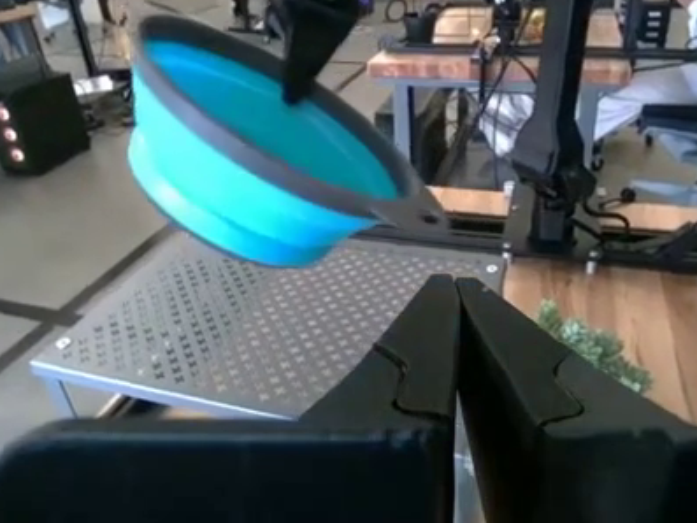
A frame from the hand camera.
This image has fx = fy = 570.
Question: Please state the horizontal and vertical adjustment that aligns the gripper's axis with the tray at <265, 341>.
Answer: Shift 11.2 centimetres to the left and 18.0 centimetres down.

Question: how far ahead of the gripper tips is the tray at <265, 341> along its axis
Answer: 27.1 centimetres or so.

